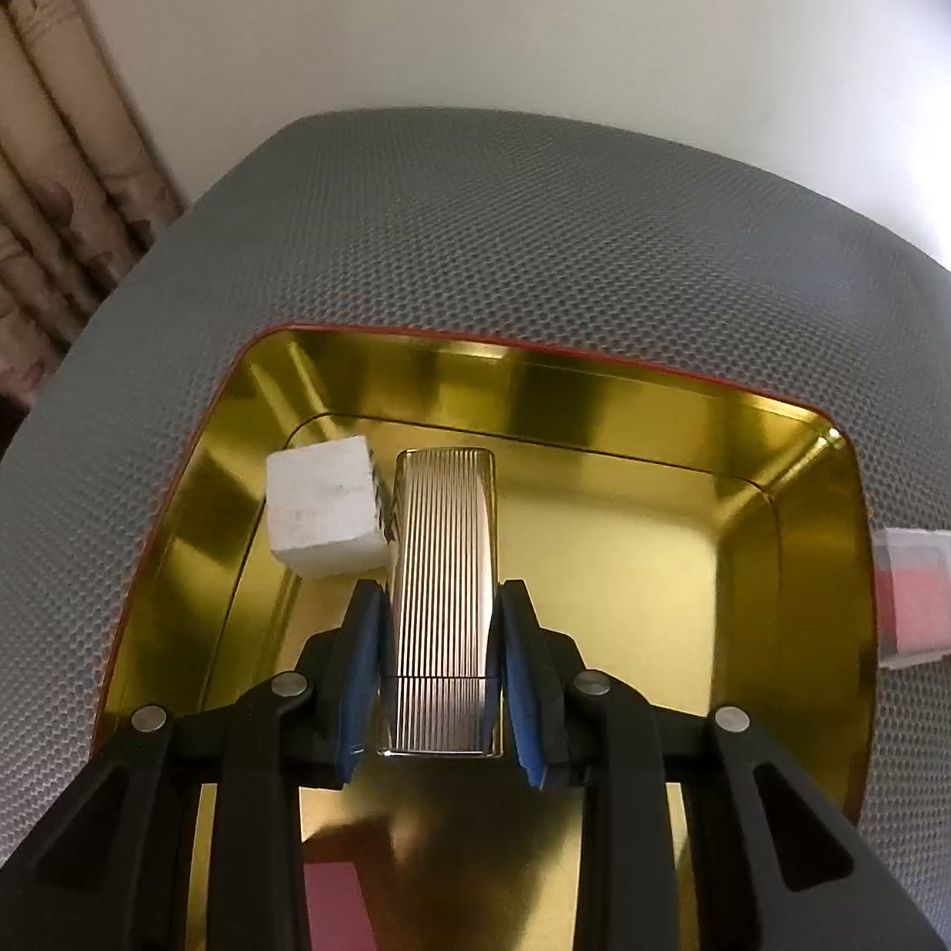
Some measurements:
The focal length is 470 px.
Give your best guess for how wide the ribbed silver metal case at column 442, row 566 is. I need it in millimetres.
26 millimetres.
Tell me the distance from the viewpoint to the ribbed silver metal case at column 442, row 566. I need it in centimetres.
11.6 centimetres.
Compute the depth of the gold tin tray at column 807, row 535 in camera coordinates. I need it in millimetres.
110 millimetres.
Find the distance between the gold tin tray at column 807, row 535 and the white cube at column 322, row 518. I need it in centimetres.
14.4 centimetres.
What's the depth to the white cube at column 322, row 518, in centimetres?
12.6 centimetres.
